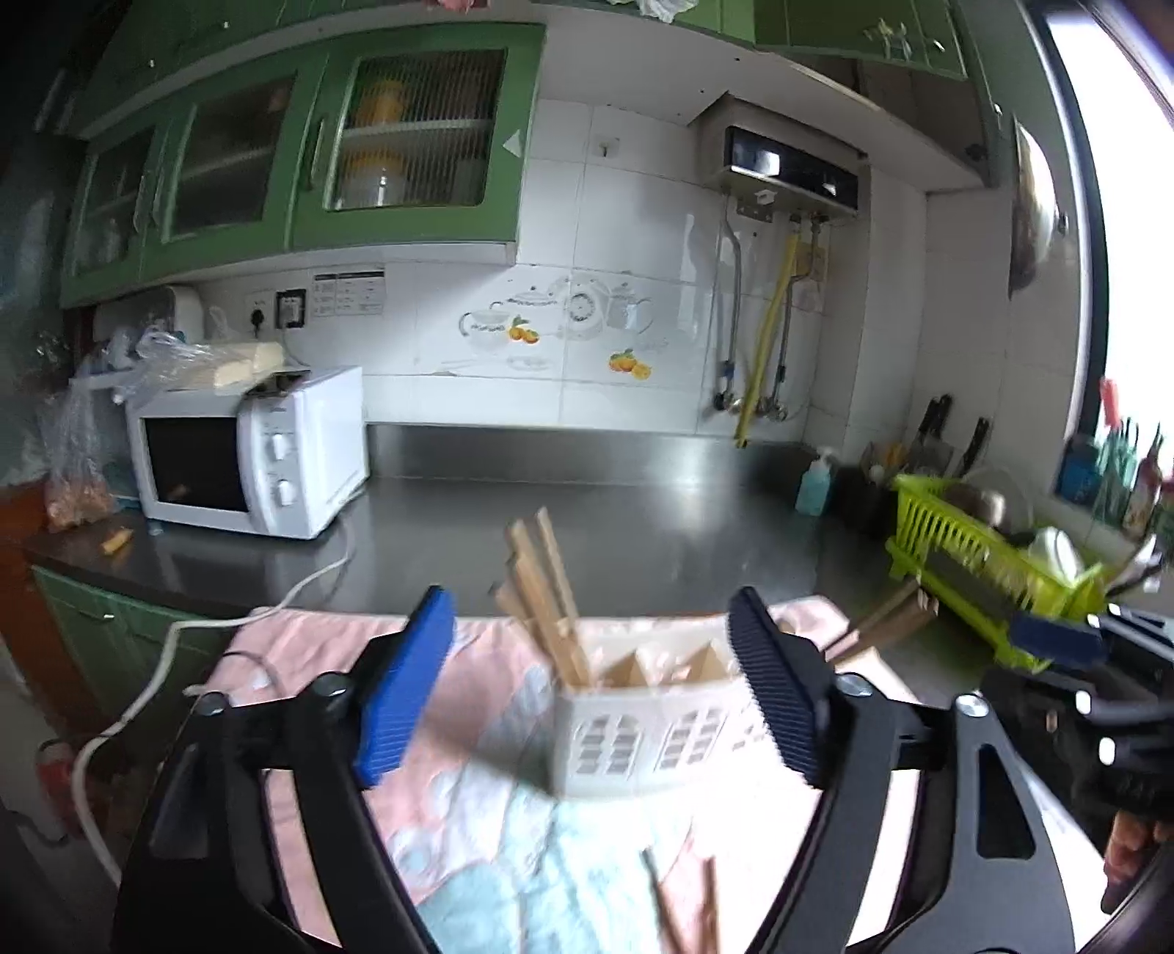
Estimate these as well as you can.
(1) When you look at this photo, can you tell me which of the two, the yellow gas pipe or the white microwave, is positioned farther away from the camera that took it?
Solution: The yellow gas pipe
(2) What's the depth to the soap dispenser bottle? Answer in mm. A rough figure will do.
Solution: 973 millimetres
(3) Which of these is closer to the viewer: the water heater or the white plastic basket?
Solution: The white plastic basket
